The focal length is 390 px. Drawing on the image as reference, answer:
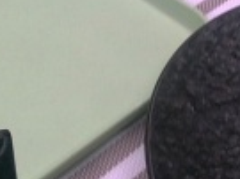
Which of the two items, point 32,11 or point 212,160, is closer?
point 212,160

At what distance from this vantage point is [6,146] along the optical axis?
0.085 meters

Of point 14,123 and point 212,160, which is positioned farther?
point 14,123

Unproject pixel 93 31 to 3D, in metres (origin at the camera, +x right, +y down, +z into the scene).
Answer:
(-0.016, -0.037, 0.255)

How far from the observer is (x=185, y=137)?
0.177 m

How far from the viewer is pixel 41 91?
22.8 cm

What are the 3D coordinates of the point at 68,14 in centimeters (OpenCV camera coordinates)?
(-3.3, -4.9, 26.8)

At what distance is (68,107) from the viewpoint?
218 mm

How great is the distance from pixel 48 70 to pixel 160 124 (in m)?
0.089

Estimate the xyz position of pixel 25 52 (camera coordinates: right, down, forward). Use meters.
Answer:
(-0.057, -0.023, 0.250)

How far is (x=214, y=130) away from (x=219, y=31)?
63 mm

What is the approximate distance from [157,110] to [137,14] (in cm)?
9.8

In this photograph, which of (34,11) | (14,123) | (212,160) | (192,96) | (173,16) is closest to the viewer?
(212,160)

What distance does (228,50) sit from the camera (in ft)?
0.692

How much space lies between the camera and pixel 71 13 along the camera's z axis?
0.269 m

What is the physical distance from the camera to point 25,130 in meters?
0.211

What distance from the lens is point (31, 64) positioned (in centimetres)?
24.2

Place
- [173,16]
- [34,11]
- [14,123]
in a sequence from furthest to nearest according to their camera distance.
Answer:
[34,11] > [173,16] > [14,123]

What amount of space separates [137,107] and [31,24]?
0.107 metres

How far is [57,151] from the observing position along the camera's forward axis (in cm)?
20.0

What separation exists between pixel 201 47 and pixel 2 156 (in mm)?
149

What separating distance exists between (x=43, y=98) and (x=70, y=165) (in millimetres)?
50

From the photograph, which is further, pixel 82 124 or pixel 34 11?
pixel 34 11
